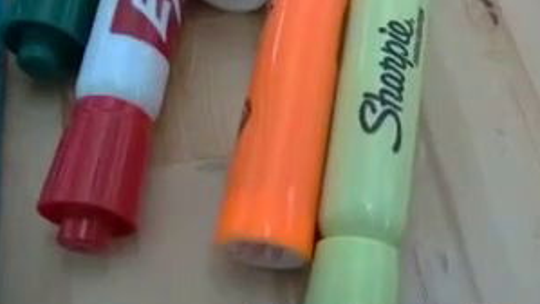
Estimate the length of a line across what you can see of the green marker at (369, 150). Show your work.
True size ≈ 1.6 cm
Endpoints: (329, 147), (412, 155)
Apparent size = √((412 − 329)² + (155 − 147)²) = 83 px
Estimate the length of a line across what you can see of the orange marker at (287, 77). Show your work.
True size ≈ 1.6 cm
Endpoints: (255, 73), (335, 85)
Apparent size = √((335 − 255)² + (85 − 73)²) = 81 px
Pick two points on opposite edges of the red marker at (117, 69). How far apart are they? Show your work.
True size ≈ 1.6 cm
Endpoints: (84, 62), (167, 80)
Apparent size = √((167 − 84)² + (80 − 62)²) = 85 px
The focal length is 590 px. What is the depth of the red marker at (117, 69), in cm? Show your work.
Depth = focal length × true size ÷ apparent size = 590 × 1.6 ÷ 85 = 11.1 cm
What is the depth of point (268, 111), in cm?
11.0
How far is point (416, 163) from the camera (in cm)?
12.7
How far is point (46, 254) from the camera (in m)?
0.12
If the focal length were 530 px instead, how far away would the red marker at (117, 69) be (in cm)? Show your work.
Depth = focal length × true size ÷ apparent size = 530 × 1.6 ÷ 85 = 10.0 cm
